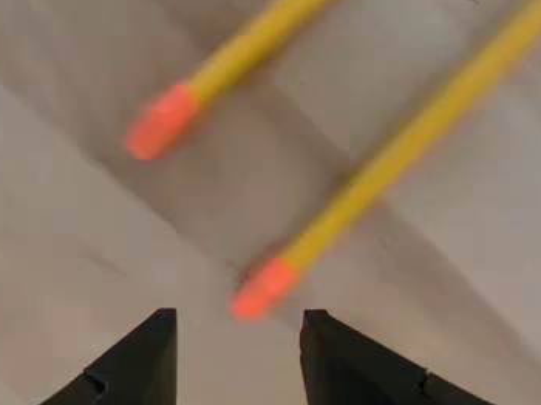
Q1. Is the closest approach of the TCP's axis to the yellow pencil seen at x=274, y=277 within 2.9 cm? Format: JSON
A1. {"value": true}

